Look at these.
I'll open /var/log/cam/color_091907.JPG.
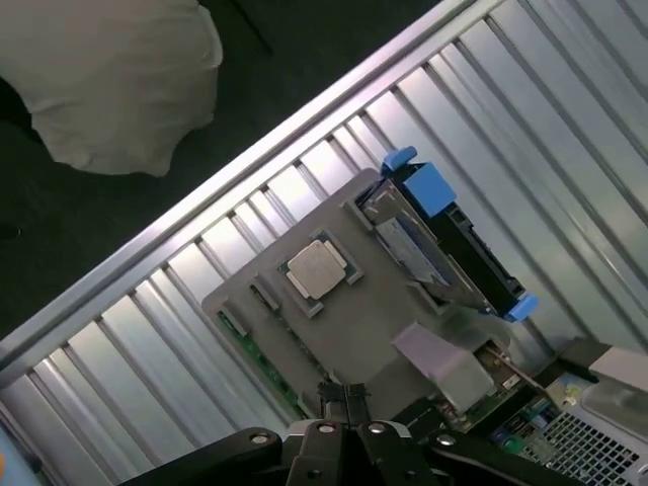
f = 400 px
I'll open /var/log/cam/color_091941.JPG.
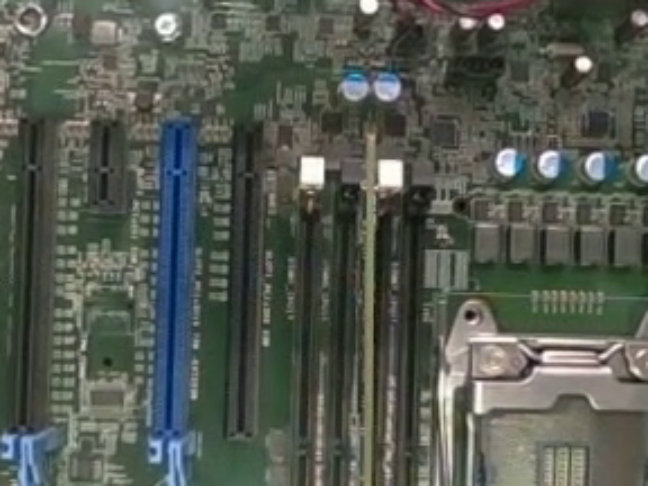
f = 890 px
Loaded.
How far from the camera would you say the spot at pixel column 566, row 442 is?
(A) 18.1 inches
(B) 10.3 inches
B
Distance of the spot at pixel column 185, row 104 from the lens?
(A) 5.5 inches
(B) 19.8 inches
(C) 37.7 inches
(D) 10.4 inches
D
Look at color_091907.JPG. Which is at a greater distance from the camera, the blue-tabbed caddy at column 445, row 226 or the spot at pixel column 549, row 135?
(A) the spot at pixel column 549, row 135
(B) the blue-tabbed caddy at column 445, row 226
A
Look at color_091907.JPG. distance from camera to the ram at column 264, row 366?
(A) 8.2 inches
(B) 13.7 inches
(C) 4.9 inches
B
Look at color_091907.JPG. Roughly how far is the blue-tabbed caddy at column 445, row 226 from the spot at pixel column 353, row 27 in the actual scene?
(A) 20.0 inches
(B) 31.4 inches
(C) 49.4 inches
C
